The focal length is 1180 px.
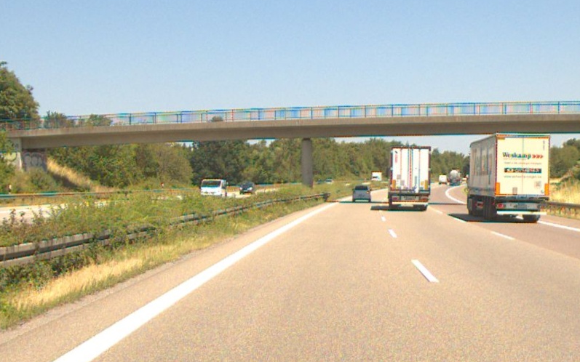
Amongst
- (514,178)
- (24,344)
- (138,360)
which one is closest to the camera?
(138,360)

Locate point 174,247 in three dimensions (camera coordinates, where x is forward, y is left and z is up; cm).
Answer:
(2659, 259, -143)

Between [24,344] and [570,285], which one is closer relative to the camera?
[24,344]

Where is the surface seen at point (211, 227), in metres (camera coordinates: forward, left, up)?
(37.52, 2.48, -1.43)

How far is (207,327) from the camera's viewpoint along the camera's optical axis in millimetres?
12718

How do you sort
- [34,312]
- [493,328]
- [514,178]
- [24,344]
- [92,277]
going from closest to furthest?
[24,344]
[493,328]
[34,312]
[92,277]
[514,178]

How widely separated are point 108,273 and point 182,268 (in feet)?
7.16

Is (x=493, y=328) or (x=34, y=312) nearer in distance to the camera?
(x=493, y=328)

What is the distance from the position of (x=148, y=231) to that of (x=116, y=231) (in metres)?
4.23

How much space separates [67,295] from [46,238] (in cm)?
285

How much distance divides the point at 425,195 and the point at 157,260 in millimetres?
51738

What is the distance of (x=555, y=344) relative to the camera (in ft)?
37.5

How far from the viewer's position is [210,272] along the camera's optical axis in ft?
68.7

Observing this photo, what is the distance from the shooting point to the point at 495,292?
17148 millimetres

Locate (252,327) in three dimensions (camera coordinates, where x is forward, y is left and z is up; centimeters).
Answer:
(1282, 40, -152)

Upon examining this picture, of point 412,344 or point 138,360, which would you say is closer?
point 138,360

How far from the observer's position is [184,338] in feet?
38.7

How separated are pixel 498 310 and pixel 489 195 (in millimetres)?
44964

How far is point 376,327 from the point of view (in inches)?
502

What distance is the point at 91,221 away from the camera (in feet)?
73.3

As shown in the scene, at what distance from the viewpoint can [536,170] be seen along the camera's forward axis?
176ft

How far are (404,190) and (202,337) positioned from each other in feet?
208

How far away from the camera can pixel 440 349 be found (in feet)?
36.3
